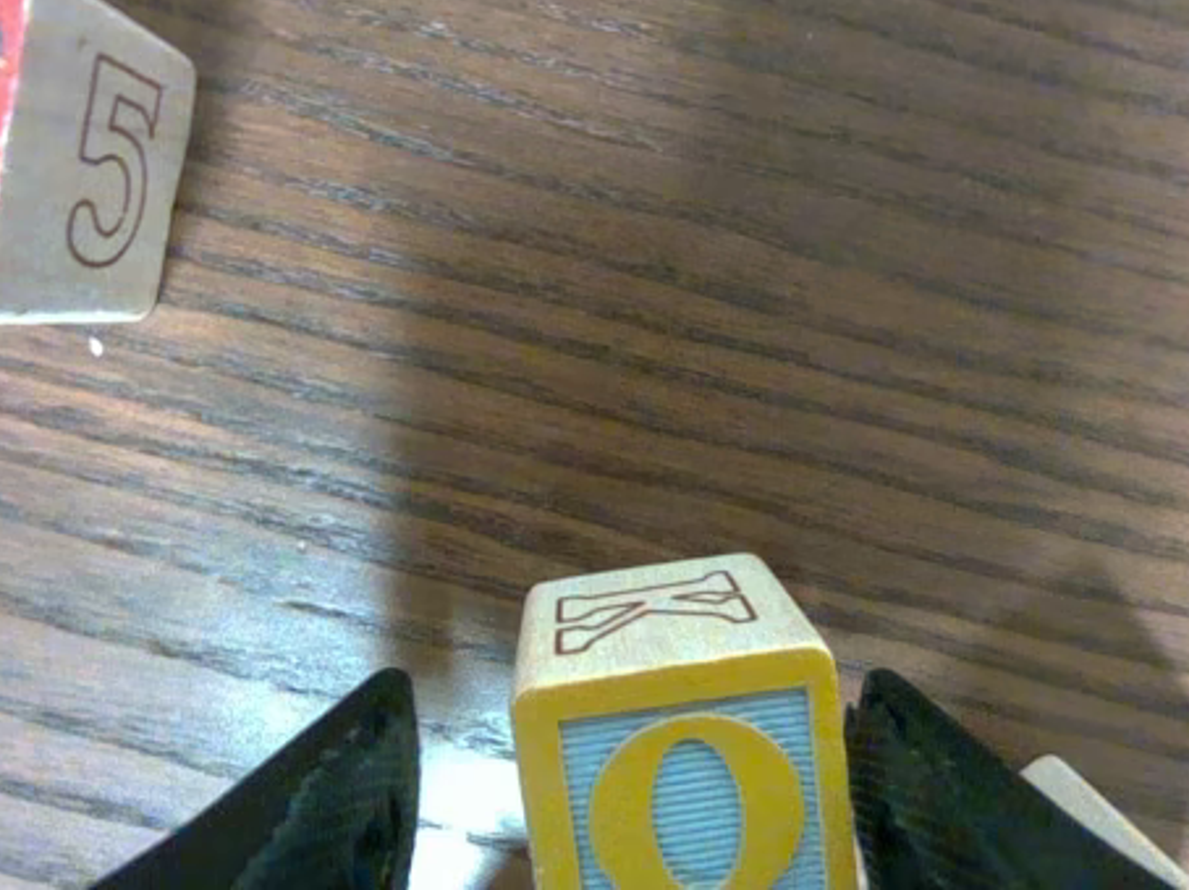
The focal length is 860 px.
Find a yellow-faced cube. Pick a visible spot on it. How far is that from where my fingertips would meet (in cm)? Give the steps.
Where the fingertips would meet: pixel (618, 721), depth ~ 9.5 cm
Yellow-faced cube: pixel (676, 710), depth ~ 7.5 cm
Forward = object depth - fingertip depth = 7.5 - 9.5 = -2.0 cm
Right of the fingertips ~ 0.5 cm
Down from the fingertips ~ -0.8 cm
Straight-line distance = sqrt(forward**2 + right**2 + down**2) = sqrt((-2.0)**2 + 0.5**2 + (-0.8)**2) = 2.2 cm
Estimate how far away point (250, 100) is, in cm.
9.5
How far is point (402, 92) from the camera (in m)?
0.096
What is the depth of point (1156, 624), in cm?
11.0
